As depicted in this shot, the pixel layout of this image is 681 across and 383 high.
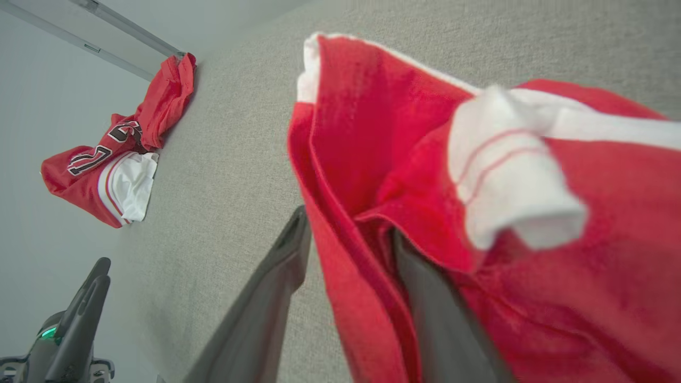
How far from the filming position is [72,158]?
358 mm

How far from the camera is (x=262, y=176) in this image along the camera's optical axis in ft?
0.772

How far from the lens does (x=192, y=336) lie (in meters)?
0.243

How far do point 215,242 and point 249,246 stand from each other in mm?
54

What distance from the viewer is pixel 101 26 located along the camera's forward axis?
2.456 ft

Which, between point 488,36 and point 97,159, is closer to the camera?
point 488,36

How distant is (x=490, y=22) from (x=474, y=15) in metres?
0.013

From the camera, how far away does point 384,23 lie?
0.658 feet

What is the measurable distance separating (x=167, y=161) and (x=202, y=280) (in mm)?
224

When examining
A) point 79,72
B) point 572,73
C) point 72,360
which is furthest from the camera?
point 79,72

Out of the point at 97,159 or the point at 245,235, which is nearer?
the point at 245,235

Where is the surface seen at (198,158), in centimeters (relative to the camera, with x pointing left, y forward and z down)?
(17.4, 32.3, -4.0)

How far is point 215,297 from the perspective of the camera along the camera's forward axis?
23.3 cm

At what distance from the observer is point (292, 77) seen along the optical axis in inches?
9.75

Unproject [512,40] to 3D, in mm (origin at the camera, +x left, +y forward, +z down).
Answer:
(-97, 143, -84)

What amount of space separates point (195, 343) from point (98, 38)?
97.7 centimetres

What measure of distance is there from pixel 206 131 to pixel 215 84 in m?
0.080

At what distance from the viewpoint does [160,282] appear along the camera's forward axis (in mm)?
305

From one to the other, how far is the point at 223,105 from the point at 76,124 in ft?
2.314

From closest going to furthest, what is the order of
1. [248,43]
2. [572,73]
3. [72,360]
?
[572,73] < [72,360] < [248,43]

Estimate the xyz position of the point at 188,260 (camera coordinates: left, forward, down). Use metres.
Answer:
(0.160, 0.275, 0.075)

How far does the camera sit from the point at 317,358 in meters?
0.170

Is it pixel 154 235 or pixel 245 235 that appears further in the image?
pixel 154 235
